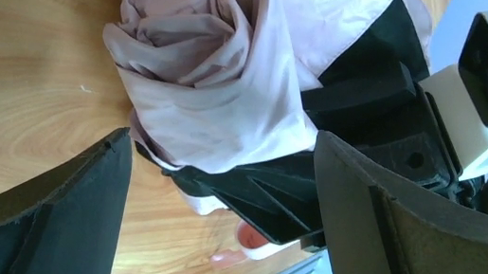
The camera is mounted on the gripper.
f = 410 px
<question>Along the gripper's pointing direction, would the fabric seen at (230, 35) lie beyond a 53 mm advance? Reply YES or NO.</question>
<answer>NO.</answer>
